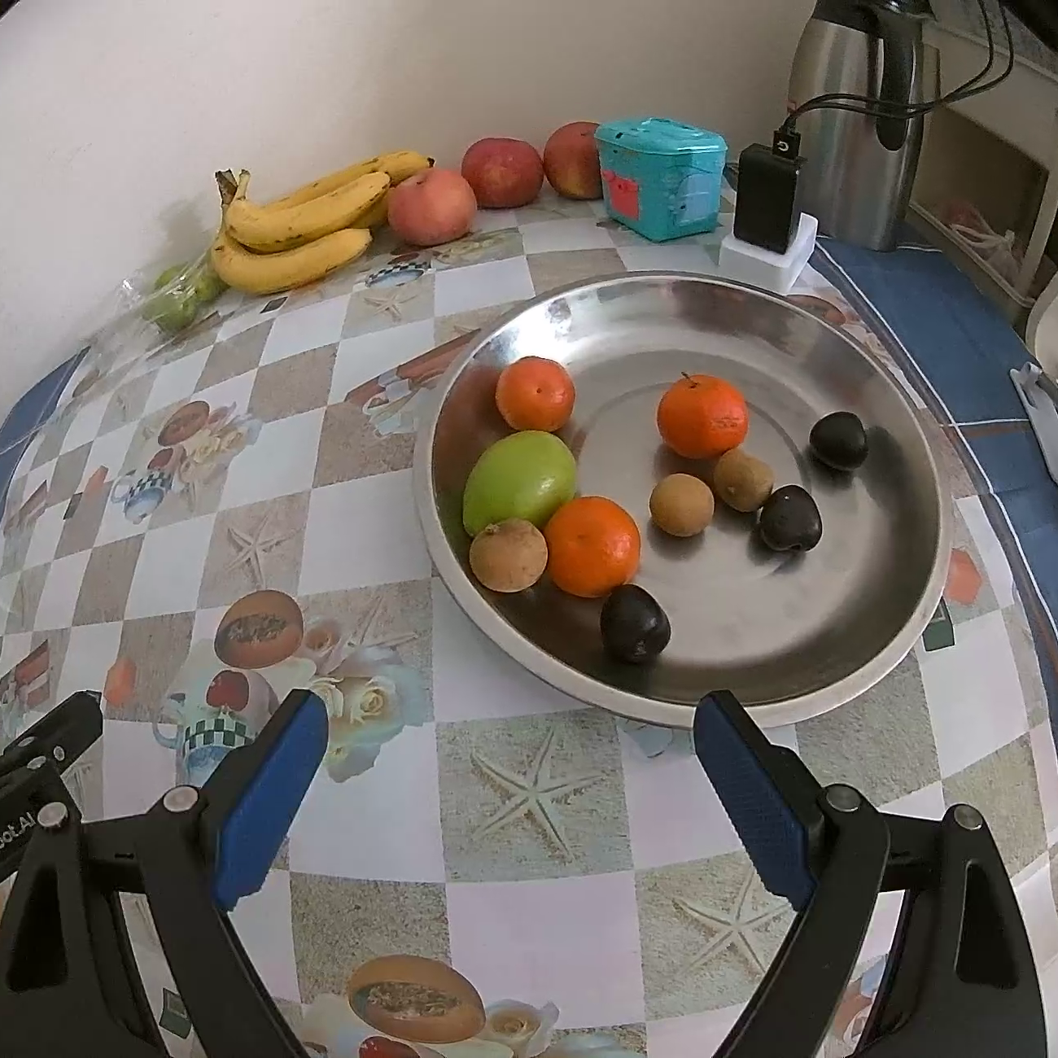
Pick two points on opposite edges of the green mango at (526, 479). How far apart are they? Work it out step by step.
Real size ~ 4.4 cm
Edge pixels: (463, 489), (576, 472)
Size in pixels = sqrt((576 - 463)**2 + (489 - 472)**2) = 114 px
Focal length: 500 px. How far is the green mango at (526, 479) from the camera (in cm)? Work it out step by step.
Distance = focal length * real size / size in pixels = 500 * 4.4 / 114 = 19.3 cm
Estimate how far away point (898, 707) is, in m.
0.147
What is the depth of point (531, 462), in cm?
18.8
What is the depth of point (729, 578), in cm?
18.6
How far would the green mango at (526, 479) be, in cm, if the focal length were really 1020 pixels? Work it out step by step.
Distance = focal length * real size / size in pixels = 1020 * 4.4 / 114 = 39.4 cm
